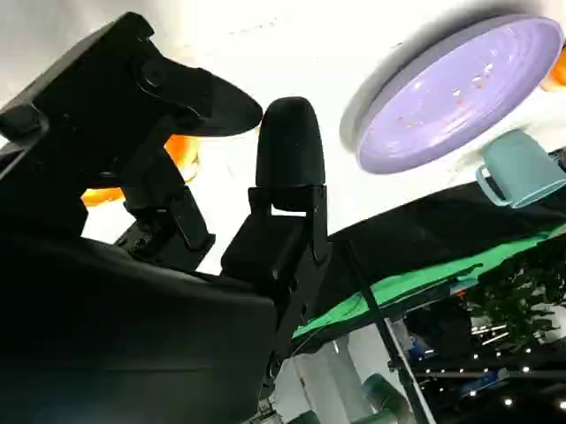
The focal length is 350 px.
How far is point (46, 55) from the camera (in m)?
0.187
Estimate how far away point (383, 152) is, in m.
0.389
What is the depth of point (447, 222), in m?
0.792
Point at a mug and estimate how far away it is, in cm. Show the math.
Position in the image: (522, 168)
Edge pixels: (497, 138), (535, 201)
Size in the image = sqrt((535 - 497)**2 + (201 - 138)**2) = 74 px
Actual size ~ 10.6 cm
Distance from the camera = focal length * actual size / size in the image = 350 * 10.6 / 74 = 50.1 cm
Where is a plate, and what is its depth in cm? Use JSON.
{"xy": [460, 93], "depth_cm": 35.4}
